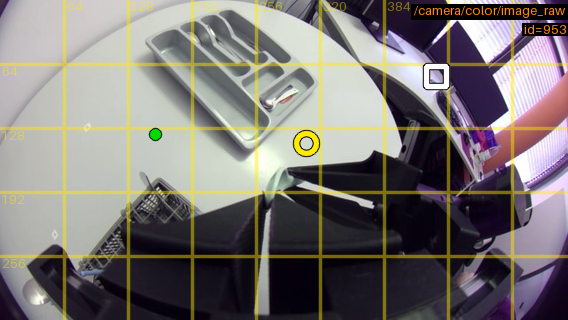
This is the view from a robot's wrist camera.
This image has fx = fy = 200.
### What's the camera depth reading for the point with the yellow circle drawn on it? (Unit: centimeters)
45.0

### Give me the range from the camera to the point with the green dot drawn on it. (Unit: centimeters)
33.4

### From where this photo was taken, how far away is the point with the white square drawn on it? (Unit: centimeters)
133.3

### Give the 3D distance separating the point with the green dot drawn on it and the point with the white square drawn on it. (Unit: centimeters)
206.5

